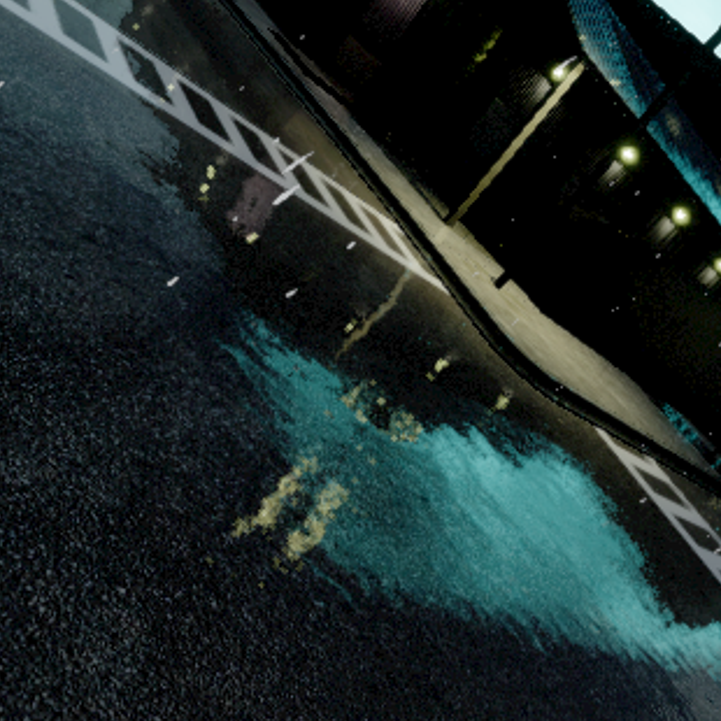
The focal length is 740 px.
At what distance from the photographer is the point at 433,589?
18.5ft

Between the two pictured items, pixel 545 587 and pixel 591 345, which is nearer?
pixel 545 587

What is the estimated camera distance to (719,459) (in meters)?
24.2

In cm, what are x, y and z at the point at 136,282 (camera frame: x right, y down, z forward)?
(-184, -60, 652)

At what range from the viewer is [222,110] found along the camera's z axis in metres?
14.2

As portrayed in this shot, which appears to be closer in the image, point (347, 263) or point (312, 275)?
point (312, 275)

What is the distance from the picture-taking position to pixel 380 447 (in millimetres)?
7121

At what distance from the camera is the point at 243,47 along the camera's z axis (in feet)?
74.0

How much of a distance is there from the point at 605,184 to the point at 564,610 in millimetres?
26416

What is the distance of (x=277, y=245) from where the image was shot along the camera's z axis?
10.1 metres

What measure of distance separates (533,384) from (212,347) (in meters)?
8.77

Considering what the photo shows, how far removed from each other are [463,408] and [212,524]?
5.87 meters

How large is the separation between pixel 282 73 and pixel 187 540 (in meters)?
21.6

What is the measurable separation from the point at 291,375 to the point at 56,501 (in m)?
3.35

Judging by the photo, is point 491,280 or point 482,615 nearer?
point 482,615

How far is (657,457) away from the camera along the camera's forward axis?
17086 millimetres

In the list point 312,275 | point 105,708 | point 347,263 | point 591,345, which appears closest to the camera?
point 105,708

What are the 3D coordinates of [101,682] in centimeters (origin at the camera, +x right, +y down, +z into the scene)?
(-112, 142, 320)

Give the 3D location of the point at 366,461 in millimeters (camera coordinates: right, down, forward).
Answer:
(70, 939, 6676)

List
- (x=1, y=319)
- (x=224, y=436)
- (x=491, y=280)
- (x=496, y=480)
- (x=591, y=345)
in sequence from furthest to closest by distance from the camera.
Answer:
1. (x=591, y=345)
2. (x=491, y=280)
3. (x=496, y=480)
4. (x=224, y=436)
5. (x=1, y=319)

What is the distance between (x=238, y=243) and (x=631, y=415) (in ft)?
40.6

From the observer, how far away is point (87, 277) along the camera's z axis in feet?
19.8

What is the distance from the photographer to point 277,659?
13.0ft
